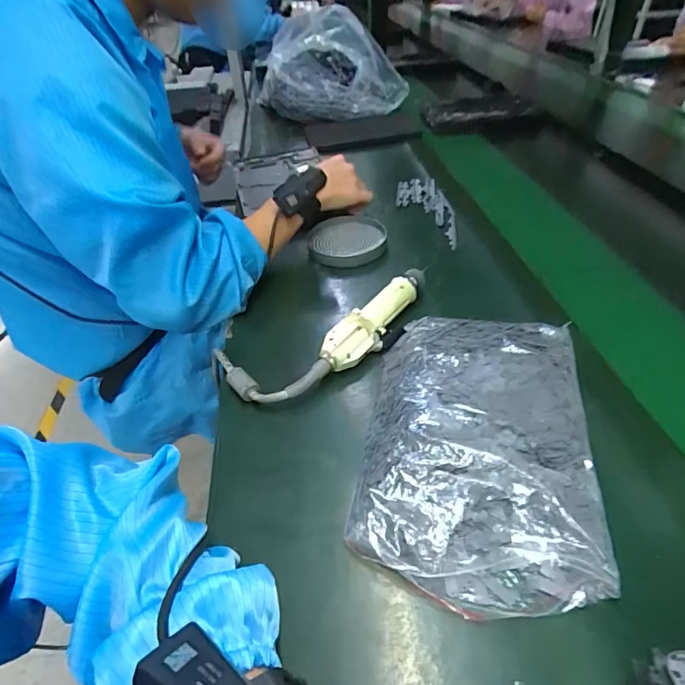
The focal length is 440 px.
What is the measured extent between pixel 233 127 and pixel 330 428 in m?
0.994

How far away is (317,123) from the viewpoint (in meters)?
1.059

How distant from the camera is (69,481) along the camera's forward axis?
0.883 ft

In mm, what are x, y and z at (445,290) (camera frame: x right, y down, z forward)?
(130, -66, 552)

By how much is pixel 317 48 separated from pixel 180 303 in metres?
0.973

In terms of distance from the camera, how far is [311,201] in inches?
23.26

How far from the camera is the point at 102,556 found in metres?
0.246

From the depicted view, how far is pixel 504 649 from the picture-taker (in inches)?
10.71

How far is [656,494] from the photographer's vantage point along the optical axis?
1.102ft

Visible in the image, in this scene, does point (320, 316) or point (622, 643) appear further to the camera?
point (320, 316)

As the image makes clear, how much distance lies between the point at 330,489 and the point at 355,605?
0.083m

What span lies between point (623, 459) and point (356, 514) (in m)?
0.222

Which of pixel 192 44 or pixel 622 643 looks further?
pixel 192 44

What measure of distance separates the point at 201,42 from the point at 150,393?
5.397ft

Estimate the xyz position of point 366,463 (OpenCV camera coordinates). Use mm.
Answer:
(20, 100, 364)

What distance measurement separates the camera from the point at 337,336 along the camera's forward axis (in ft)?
1.501

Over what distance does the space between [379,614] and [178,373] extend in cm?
50.1

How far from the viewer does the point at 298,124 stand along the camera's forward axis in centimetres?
114.6

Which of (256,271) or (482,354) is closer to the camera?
(482,354)

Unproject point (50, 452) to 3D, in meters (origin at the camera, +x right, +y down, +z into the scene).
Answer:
(-0.182, 0.069, 0.276)

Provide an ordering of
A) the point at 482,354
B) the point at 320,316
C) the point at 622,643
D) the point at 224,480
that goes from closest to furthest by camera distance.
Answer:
the point at 622,643 → the point at 224,480 → the point at 482,354 → the point at 320,316

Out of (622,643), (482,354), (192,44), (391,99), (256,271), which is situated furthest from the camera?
(192,44)

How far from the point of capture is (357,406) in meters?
0.424
